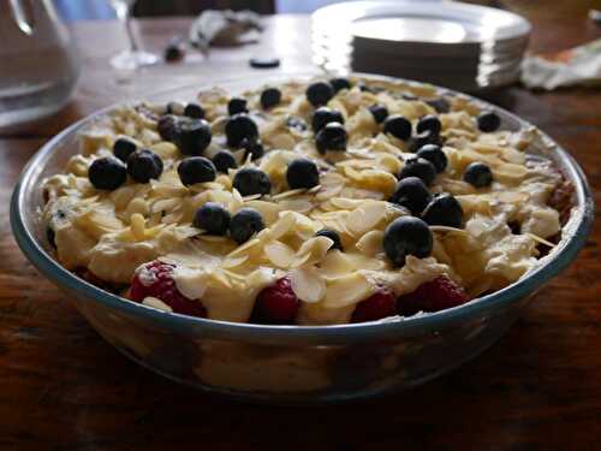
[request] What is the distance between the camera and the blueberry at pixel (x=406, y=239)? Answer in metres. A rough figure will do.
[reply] The blueberry at pixel (x=406, y=239) sits about 0.35 meters away.
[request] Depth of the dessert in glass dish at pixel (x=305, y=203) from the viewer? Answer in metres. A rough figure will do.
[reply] I'd estimate 0.40 meters.
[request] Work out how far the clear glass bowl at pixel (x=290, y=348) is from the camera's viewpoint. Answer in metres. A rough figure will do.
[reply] Close to 0.31 meters.
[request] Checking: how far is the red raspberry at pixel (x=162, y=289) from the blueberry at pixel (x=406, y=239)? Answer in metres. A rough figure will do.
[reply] They're about 0.09 meters apart.
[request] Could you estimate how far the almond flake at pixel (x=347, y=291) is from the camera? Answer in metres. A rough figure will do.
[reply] It's roughly 0.34 meters from the lens.
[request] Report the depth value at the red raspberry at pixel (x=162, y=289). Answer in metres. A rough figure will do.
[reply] Close to 0.34 meters.
